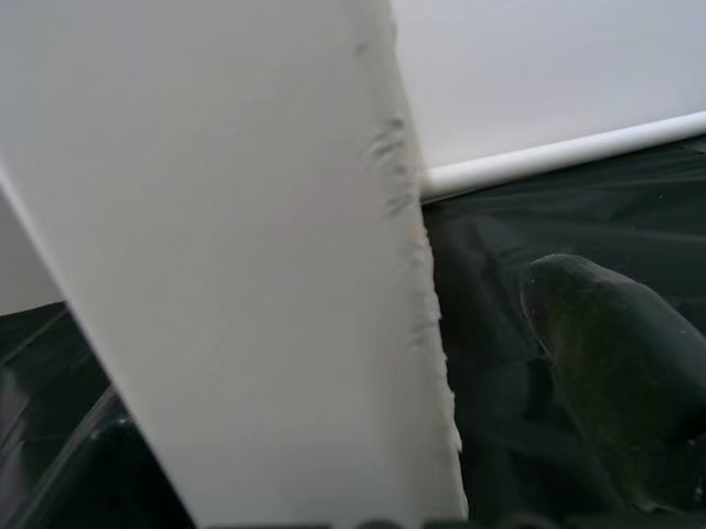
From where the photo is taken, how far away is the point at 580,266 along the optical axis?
8.6 centimetres

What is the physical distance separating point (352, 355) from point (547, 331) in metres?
0.043

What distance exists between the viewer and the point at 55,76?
50 millimetres

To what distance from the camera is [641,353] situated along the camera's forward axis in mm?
64

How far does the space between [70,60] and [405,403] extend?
6.2 cm

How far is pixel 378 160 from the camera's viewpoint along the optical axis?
5.5 cm

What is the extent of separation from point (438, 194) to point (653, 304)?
1.739 ft

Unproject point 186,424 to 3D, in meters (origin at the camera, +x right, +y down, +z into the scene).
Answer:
(-0.025, 0.025, 0.067)

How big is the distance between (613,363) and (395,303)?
0.037m

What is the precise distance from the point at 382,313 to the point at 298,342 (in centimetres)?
1.3

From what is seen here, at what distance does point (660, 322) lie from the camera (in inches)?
2.57

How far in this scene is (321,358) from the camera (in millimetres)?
65

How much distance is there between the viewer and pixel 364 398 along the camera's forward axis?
0.068 meters

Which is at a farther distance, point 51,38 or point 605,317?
point 605,317

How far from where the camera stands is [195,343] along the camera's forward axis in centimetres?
6.3

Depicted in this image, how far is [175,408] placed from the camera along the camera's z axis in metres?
0.066

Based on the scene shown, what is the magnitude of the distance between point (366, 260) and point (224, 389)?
2.9 centimetres

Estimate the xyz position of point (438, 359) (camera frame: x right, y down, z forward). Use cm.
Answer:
(1.3, 1.5, 6.6)

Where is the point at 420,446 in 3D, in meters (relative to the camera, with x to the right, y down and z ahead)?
(0.011, 0.030, 0.071)
